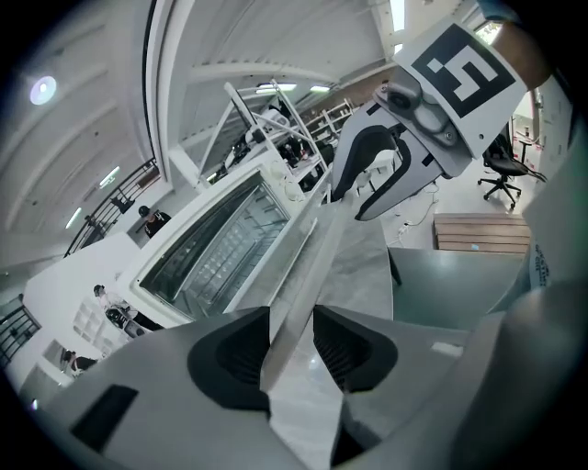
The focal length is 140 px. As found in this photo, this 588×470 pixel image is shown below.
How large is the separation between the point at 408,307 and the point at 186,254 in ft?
3.502

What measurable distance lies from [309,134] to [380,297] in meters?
1.597

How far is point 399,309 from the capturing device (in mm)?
679

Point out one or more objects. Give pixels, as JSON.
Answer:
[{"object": "handle bar", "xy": [319, 271]}]

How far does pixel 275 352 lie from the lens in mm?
77

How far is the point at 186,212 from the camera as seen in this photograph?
0.183 metres

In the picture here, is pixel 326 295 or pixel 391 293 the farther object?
pixel 326 295

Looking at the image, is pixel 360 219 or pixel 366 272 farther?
pixel 366 272

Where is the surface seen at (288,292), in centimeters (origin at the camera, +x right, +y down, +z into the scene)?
(-1.4, 13.2, 31.4)

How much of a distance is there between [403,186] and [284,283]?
30.6 centimetres

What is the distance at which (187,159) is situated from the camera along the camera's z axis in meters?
2.018

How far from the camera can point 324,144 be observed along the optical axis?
7.539 feet

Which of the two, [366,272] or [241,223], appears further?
[241,223]

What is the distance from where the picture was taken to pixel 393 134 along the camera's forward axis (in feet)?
0.322

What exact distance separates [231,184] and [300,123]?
145.7 centimetres

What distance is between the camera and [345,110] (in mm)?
3805

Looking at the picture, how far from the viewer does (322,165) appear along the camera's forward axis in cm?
148.8

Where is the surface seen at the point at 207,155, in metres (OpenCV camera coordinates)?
(-1.121, -1.052, 1.486)
